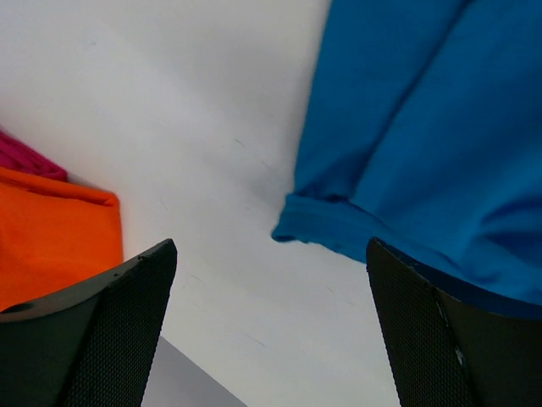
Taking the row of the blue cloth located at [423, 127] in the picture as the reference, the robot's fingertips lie below it.
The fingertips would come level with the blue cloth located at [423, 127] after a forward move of 7 cm.
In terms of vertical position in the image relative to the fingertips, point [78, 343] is further down.
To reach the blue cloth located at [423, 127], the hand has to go right.
